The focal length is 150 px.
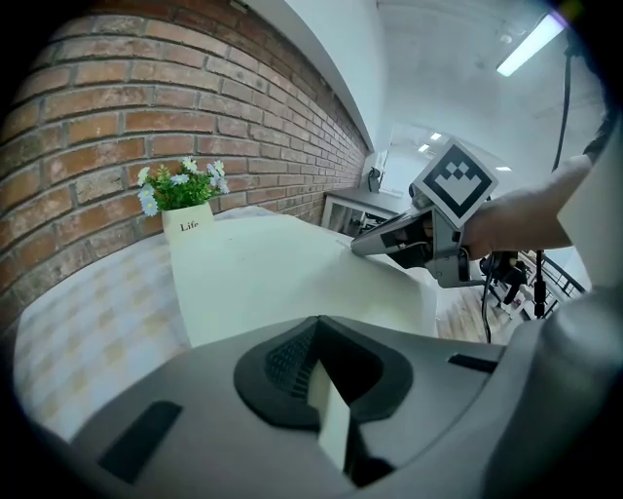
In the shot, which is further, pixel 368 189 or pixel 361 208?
pixel 368 189

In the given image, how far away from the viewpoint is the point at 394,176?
13.256ft

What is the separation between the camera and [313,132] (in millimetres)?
718

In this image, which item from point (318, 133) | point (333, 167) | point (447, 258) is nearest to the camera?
point (447, 258)

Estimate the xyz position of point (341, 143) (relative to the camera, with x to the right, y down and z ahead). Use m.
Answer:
(0.247, -0.909, 1.131)

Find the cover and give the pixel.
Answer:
[274, 283]

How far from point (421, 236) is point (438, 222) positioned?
0.031m

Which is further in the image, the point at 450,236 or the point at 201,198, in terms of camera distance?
the point at 201,198

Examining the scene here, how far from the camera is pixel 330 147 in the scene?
97.8 cm

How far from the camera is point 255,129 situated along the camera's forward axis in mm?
412

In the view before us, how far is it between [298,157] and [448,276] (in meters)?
0.784

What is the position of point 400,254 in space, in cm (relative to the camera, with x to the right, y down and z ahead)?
(12.6, 1.1, 19.4)

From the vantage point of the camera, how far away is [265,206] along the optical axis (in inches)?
24.32

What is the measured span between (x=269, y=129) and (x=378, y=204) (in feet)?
3.112

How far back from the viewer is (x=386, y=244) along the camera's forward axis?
17.4cm

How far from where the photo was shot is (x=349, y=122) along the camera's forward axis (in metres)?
1.119

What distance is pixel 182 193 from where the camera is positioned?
230mm

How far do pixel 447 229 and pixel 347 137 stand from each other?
59.30 inches
